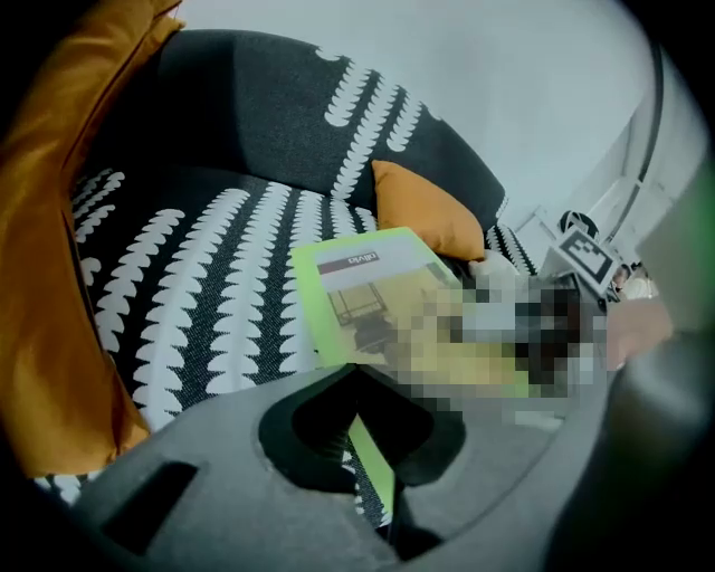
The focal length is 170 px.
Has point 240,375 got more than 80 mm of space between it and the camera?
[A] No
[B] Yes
[B] Yes
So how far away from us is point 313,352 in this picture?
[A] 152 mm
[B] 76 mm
[A] 152 mm
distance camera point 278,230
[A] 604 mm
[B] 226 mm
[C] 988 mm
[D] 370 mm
[B] 226 mm
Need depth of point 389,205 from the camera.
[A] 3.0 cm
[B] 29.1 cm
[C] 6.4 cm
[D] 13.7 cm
[B] 29.1 cm
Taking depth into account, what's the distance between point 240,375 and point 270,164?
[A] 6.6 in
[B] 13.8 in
[B] 13.8 in
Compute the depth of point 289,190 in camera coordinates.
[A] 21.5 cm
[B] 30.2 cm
[B] 30.2 cm
